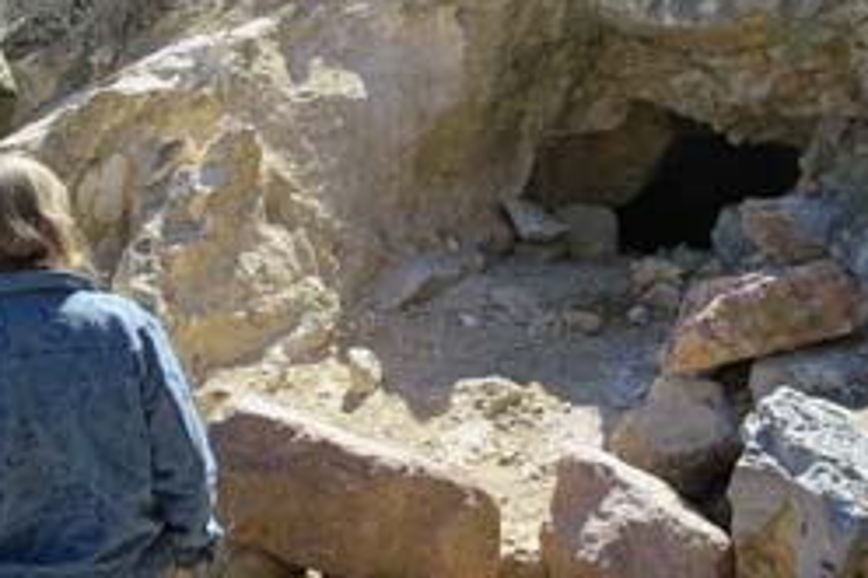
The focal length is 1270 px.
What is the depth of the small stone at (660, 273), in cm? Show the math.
Edge pixels: (630, 276), (683, 269)
True size ≈ 22.6 cm
Size in the image = sqrt((683 - 630)^2 + (276 - 269)^2) = 53 px
Distance = focal length * true size / size in the image = 1270 * 22.6 / 53 = 541.5 cm
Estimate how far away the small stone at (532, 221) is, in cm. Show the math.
Edge pixels: (503, 205), (564, 240)
True size ≈ 32.6 cm
Size in the image = sqrt((564 - 503)^2 + (240 - 205)^2) = 70 px
Distance = focal length * true size / size in the image = 1270 * 32.6 / 70 = 591.5 cm
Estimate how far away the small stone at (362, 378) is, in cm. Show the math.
Edge pixels: (352, 346), (352, 408)
True size ≈ 23.8 cm
Size in the image = 408 - 346 = 62 px
Distance = focal length * true size / size in the image = 1270 * 23.8 / 62 = 487.5 cm
